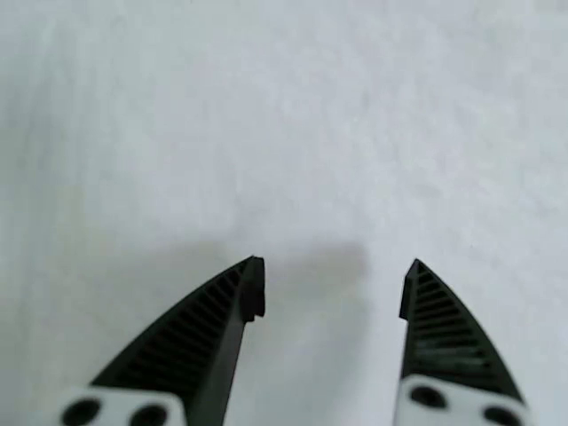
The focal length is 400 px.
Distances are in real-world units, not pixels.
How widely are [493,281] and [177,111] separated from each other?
0.457ft

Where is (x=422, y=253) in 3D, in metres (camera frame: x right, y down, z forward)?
(0.055, 0.017, 0.155)

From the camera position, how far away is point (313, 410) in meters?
0.149

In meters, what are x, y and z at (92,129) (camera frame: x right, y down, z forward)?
(-0.073, -0.031, 0.159)

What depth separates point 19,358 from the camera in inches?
5.95

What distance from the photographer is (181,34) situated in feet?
0.534

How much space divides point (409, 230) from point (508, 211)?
39 millimetres

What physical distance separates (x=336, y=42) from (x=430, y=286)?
103mm

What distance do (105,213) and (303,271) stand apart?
79mm

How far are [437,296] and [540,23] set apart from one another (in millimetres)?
126

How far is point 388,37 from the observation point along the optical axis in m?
0.163

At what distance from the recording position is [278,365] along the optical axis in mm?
150

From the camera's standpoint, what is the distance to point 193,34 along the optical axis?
0.534 ft

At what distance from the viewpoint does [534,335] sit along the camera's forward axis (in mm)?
153

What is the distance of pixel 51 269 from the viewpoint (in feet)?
0.506

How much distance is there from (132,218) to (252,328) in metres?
0.062

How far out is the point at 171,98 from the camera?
160 mm

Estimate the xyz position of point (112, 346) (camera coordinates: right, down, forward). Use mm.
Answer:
(-62, 52, 151)
